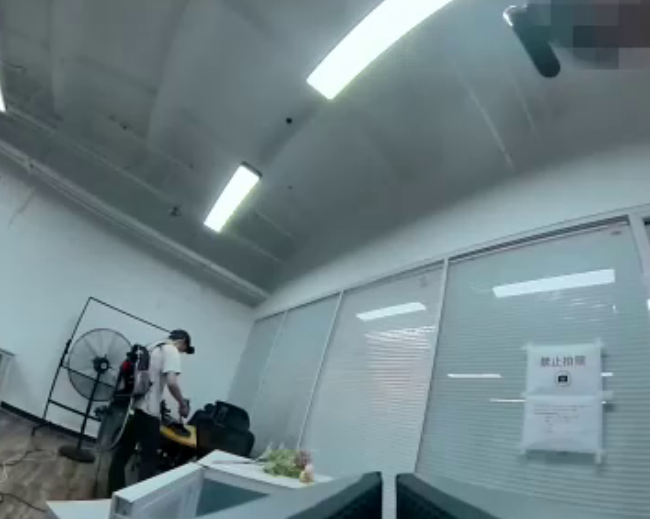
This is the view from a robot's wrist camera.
**Determine whether the spot at pixel column 627, row 237 is located at a distance greater than 2m from the camera. Write 1 for yes and 0 for no.**
0

**Give me the depth of the spot at pixel column 566, row 329. A rough figure will do.**
0.9m

**What distance separates the spot at pixel column 381, row 419 from the camera? A rough figure will do.**
1.5m

**Relative to the spot at pixel column 518, row 279, how far back does the spot at pixel column 368, row 345 sit? A rough figure will do.**
0.7m

